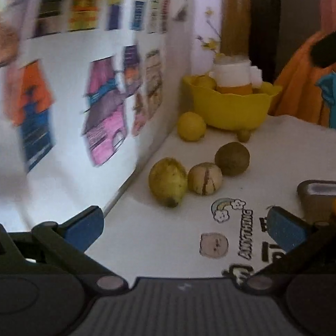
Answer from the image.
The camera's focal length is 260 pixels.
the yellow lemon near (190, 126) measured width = 2 in
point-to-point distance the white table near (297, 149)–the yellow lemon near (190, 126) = 9 in
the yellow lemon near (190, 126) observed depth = 19 in
